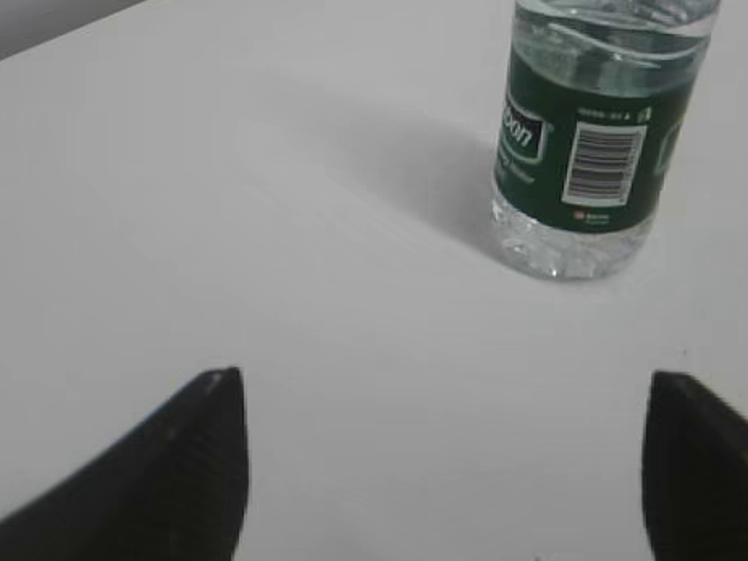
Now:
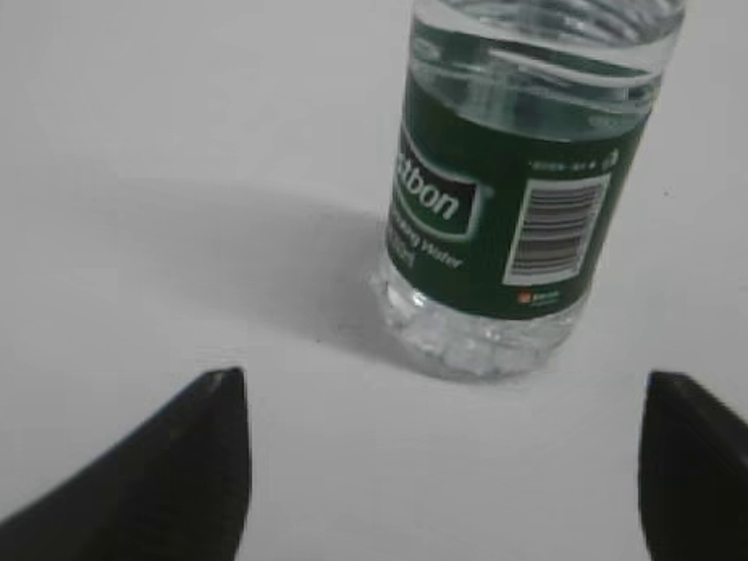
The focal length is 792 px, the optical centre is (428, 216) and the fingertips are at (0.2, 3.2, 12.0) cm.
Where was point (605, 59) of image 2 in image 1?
[651, 37]
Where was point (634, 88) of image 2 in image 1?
[675, 61]
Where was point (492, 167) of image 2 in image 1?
[554, 111]
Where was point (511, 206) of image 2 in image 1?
[566, 141]
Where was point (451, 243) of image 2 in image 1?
[526, 164]
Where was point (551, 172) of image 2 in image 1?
[594, 118]
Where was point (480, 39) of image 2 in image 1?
[558, 20]
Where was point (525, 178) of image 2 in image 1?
[576, 121]
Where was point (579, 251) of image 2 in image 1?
[623, 184]
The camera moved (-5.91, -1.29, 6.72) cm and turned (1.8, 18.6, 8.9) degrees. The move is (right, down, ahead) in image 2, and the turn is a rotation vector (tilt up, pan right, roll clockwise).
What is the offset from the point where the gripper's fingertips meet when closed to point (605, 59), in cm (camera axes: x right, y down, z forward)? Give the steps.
In image 1: (651, 37)
Lens distortion: small
Without the rotation = (651, 37) rotated by (-1.8, -18.6, -8.9) degrees = (362, 57)
Disparity in x = 362 - 605 = -243 px
Pixels from centre = 362 - 428 = -66 px
Depth = (focal length * move right - pixels from centre * move ahead) / disparity = (792 * (-5.91) - (-66) * 6.72) / (-243) = (-4680.72 - (-443.52)) / (-243) = -4237.2 / (-243) = 17.4 cm
Right of the camera = (x - centre x) * depth / focal length = (605 - 428) * 17.4 / 792 = 3.9 cm
Down from the camera = (y - centre y) * depth / focal length = (59 - 216) * 17.4 / 792 = -3.4 cm
From the fingertips = (right, down, depth) - fingertips = (3.9, -3.4, 17.4) - (0.2, 3.2, 12.0) = (3.7, -6.6, 5.4) cm
Between the fingers? no
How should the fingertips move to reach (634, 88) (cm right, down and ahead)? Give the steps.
In image 1: (675, 61)
Lens distortion: small
Without the rotation = (675, 61) rotated by (-1.8, -18.6, -8.9) degrees = (387, 77)
Disparity in x = 387 - 634 = -247 px
Pixels from centre = 387 - 428 = -41 px
Depth = (focal length * move right - pixels from centre * move ahead) / disparity = (792 * (-5.91) - (-41) * 6.72) / (-247) = (-4680.72 - (-275.52)) / (-247) = -4405.2 / (-247) = 17.8 cm
Right of the camera = (x - centre x) * depth / focal length = (634 - 428) * 17.8 / 792 = 4.6 cm
Down from the camera = (y - centre y) * depth / focal length = (88 - 216) * 17.8 / 792 = -2.9 cm
From the fingertips = (right, down, depth) - fingertips = (4.6, -2.9, 17.8) - (0.2, 3.2, 12.0) = (4.4, -6.1, 5.8) cm
Between the fingers? no
